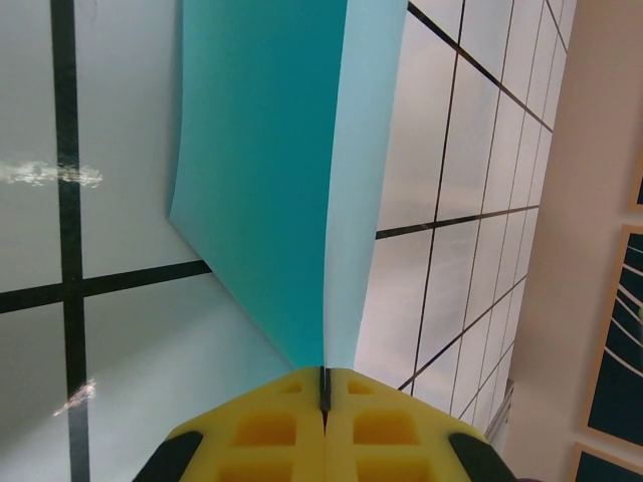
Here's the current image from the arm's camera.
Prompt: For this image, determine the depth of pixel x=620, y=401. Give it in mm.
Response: approximately 588mm

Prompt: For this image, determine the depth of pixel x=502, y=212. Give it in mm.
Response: approximately 377mm

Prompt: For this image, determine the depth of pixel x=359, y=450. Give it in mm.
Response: approximately 58mm

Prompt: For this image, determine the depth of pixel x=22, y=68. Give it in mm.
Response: approximately 68mm

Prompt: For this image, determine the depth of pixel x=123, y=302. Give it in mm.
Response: approximately 91mm

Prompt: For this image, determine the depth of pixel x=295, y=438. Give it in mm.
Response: approximately 62mm

